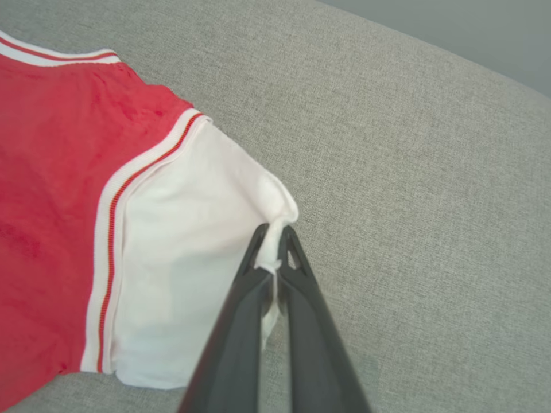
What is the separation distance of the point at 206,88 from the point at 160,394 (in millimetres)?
191

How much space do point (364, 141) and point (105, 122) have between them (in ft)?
0.562

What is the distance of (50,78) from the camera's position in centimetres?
16.8

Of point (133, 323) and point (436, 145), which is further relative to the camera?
point (436, 145)

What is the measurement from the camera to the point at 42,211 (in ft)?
0.507

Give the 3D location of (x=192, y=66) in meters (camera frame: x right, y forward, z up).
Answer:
(-0.059, 0.196, 0.099)

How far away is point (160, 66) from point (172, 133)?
0.199 ft

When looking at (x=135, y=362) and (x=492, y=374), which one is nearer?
(x=135, y=362)

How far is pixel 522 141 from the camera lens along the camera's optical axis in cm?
23.2

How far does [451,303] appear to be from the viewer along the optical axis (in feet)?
0.623

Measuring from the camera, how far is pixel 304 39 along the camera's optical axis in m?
0.220

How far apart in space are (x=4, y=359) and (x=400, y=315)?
22.8 centimetres

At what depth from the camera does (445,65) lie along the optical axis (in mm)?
241

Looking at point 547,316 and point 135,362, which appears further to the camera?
point 547,316

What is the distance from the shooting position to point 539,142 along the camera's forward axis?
0.236 metres

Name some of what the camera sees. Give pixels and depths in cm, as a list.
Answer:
- white sleeve (177, 246): 15.5 cm
- garment (0, 190): 15.3 cm

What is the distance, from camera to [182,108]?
0.176 m

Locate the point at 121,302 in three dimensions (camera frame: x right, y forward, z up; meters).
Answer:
(-0.085, 0.151, -0.053)
